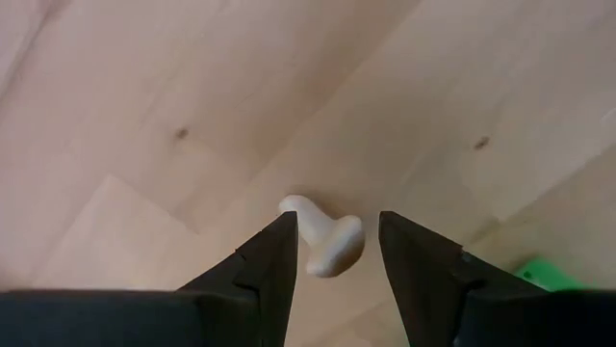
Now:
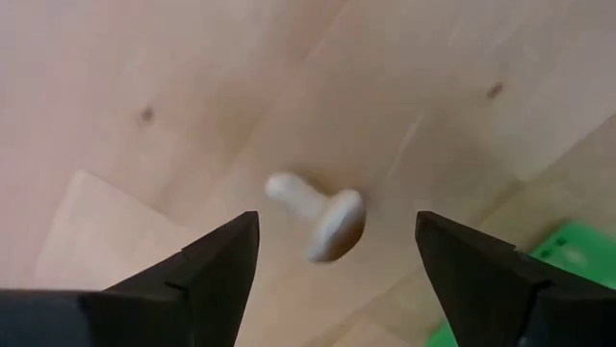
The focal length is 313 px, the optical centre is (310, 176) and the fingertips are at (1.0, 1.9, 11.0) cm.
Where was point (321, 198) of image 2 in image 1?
[329, 220]
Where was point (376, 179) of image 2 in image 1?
[375, 208]
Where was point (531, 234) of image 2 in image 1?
[504, 266]
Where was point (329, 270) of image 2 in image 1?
[326, 285]
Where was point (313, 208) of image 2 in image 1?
[321, 228]
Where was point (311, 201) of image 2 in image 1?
[320, 223]
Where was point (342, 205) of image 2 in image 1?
[347, 229]
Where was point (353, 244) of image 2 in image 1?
[354, 264]
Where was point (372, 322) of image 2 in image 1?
[358, 334]
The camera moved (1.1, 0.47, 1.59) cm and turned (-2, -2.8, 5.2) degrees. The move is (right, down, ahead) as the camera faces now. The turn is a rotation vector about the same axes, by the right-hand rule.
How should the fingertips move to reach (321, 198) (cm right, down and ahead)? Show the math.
Same point in image 1: (329, 220)
Lens distortion: small
With the camera's turn undone = (329, 220) rotated by (2, 2.8, -5.2) degrees = (348, 206)
Parallax in x = 348 − 321 = 27 px
Pixels from centre = 348 − 310 = 38 px
Depth = (focal length × move right − pixels from centre × move ahead) ÷ parallax = (313 × 1.1 − 38 × 1.59) ÷ 27 = (344.3 − 60.42) ÷ 27 = 283.88 ÷ 27 = 10.5 cm
Right of the camera = (x − centre x) × depth ÷ focal length = (321 − 310) × 10.5 ÷ 313 = 0.4 cm
Down from the camera = (y − centre y) × depth ÷ focal length = (198 − 176) × 10.5 ÷ 313 = 0.7 cm
From the fingertips = (right, down, depth) − fingertips = (0.4, 0.7, 10.5) − (1.0, 1.9, 11.0) = (-0.6, -1.2, -0.5) cm
Is that point where the fingertips would close? maybe
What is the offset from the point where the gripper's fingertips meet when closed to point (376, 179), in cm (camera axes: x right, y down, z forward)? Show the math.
Same point in image 1: (375, 208)
Lens distortion: small
With the camera's turn undone = (375, 208) rotated by (2, 2.8, -5.2) degrees = (393, 191)
Parallax in x = 393 − 376 = 17 px
Pixels from centre = 393 − 310 = 83 px
Depth = (focal length × move right − pixels from centre × move ahead) ÷ parallax = (313 × 1.1 − 83 × 1.59) ÷ 17 = (344.3 − 131.97) ÷ 17 = 212.33 ÷ 17 = 12.5 cm
Right of the camera = (x − centre x) × depth ÷ focal length = (376 − 310) × 12.5 ÷ 313 = 2.6 cm
Down from the camera = (y − centre y) × depth ÷ focal length = (179 − 176) × 12.5 ÷ 313 = 0.1 cm
From the fingertips = (right, down, depth) − fingertips = (2.6, 0.1, 12.5) − (1.0, 1.9, 11.0) = (1.6, -1.8, 1.5) cm
Is that point where the fingertips would close? no
